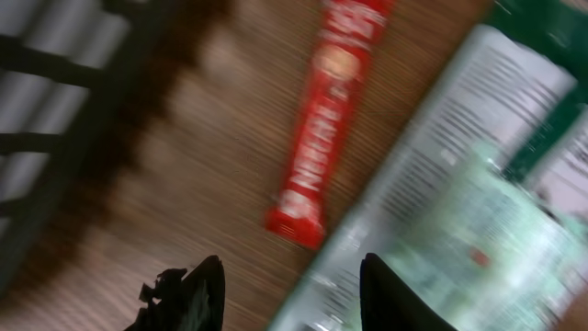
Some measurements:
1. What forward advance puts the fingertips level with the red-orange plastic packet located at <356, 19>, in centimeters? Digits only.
12.4
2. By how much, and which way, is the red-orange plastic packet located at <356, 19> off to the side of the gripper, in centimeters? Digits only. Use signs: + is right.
+3.7
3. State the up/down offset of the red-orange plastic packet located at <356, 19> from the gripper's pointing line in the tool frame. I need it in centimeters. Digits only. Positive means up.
+7.3
